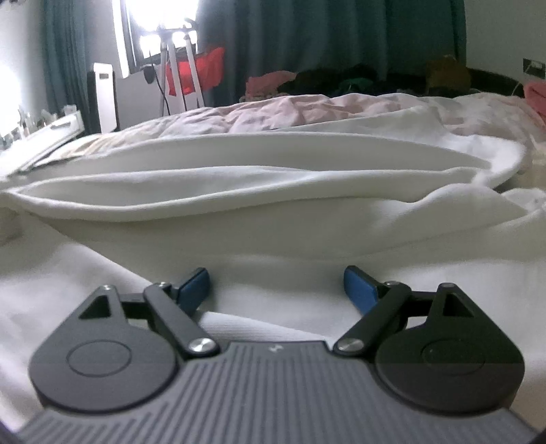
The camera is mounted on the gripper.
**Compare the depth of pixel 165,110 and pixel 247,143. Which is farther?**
Pixel 165,110.

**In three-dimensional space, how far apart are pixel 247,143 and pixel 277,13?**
~133.8 centimeters.

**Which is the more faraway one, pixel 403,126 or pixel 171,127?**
Pixel 171,127.

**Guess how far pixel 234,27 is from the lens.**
~113.9 centimeters.

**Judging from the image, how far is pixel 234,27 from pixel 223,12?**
~12.7 centimeters.

